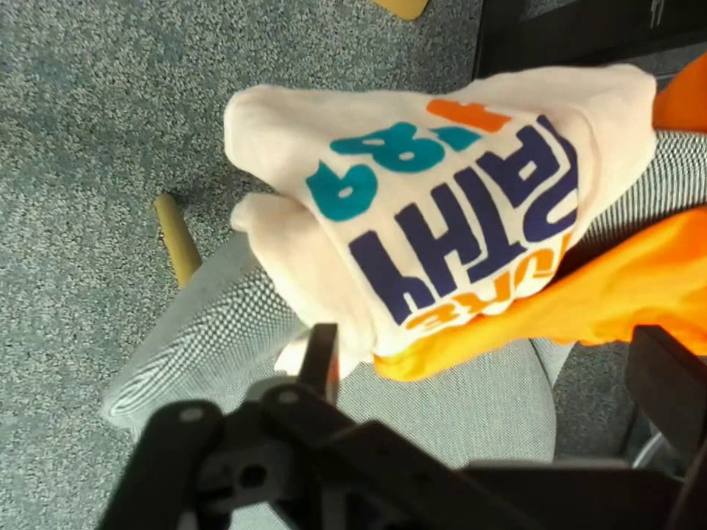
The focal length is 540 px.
How much more depth does pixel (x=462, y=24) have than pixel (x=445, y=492)? Use meters.
0.881 m.
depth check: pixel (x=57, y=239) beyond pixel (x=191, y=494)?
Yep.
Estimate the camera's range to pixel (x=13, y=485). Use meters.
0.949 m.
What depth would a depth sensor at the camera report for pixel (x=219, y=119)? Use meters.
0.888 m.
What's the depth of pixel (x=144, y=108) in this frame? Use meters.
0.857 m.
Next, the distance between pixel (x=219, y=119) and pixel (x=462, y=24). Use meters.
0.461 m.
Measure the straight-line distance from pixel (x=191, y=494) to pixel (x=144, y=108). Use meters.
0.869 m.
